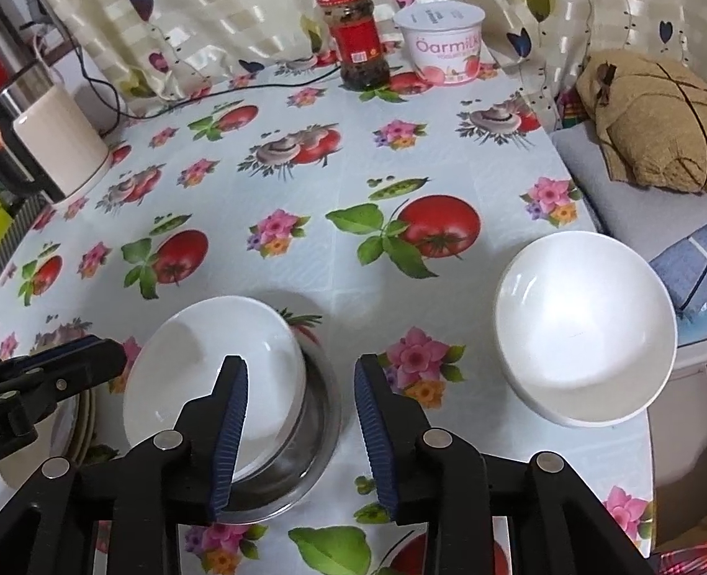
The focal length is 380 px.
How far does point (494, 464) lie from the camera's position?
7.6 centimetres

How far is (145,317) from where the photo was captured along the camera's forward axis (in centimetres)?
31.6

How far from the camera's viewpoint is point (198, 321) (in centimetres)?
21.5

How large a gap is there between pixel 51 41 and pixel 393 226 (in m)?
0.79

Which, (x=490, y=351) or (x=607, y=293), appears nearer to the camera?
(x=607, y=293)

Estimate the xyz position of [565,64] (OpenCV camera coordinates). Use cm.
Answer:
(37.2, -35.7, 48.7)

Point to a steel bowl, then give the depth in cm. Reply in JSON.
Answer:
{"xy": [317, 423], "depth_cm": 19.8}

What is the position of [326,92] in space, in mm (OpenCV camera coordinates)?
(-31, -264, 472)

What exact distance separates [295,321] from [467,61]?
36.6 centimetres

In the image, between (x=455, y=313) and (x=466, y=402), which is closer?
(x=466, y=402)

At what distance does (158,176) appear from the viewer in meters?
0.45

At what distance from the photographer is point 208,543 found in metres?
0.20

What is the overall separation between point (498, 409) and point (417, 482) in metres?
0.17

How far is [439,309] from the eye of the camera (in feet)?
0.86

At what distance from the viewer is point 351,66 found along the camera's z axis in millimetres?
421

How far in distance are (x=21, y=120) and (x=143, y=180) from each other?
23.3 cm

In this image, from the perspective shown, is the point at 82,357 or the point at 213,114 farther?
the point at 213,114

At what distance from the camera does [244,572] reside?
18.5cm

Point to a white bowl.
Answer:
(199, 361)

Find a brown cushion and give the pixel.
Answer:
[665,125]
